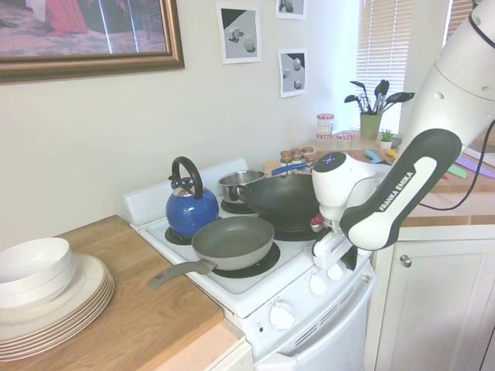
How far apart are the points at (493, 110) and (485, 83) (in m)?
0.047
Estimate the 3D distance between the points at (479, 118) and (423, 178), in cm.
9.9
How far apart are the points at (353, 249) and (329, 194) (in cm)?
22.3
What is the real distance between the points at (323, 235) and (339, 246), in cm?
6.0
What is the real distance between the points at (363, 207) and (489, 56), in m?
0.258
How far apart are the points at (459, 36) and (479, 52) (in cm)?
3.6
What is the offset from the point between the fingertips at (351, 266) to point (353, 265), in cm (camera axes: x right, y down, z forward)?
0.0, -0.7, -1.8
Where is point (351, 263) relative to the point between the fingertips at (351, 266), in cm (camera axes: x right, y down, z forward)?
-1.0, -1.6, -2.9
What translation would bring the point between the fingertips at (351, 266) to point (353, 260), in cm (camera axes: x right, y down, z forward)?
-0.3, -2.3, -2.7
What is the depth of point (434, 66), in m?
0.413
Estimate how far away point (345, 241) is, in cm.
70.8
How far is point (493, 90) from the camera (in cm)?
36.5
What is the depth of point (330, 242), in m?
0.675
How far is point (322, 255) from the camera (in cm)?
67.3
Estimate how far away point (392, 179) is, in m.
0.456
